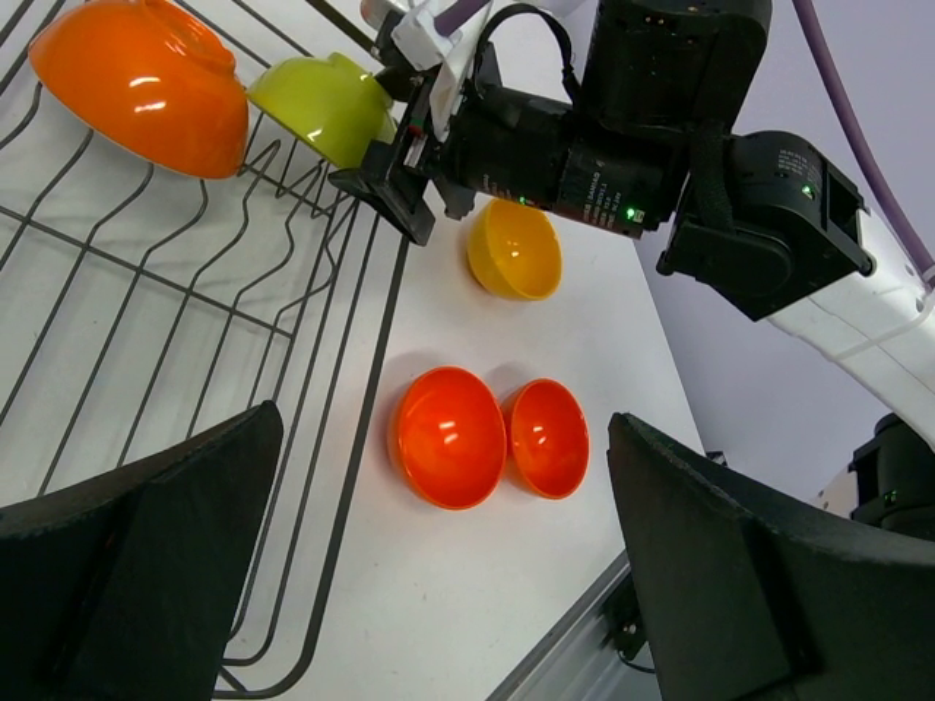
### In which lateral direction, left or right, does the dish rack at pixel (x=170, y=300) sit relative to the gripper? Answer in a sentence.
Relative to the end effector, the dish rack falls on the left.

### Is the gripper going to be short of the dish rack even after moving 40 cm in the direction it points? (yes/no)
No.

### Quick check: fingertips to the orange bowl at pixel (x=446, y=431), along the approach axis, how far? Answer in a sentence.
Only counting the approach direction, the orange bowl at pixel (x=446, y=431) is forward of the fingertip plane by 18.1 cm.

### How far past the fingertips, in the pointing direction, is the lime green bowl at pixel (x=326, y=101)? Answer in a sentence.
The fingertips would draw even with the lime green bowl at pixel (x=326, y=101) after a forward move of 25.8 cm.

### The lime green bowl at pixel (x=326, y=101) sits on which side of the fingers, left or right? Answer in a sentence.
To center on the lime green bowl at pixel (x=326, y=101), the arm must translate left.

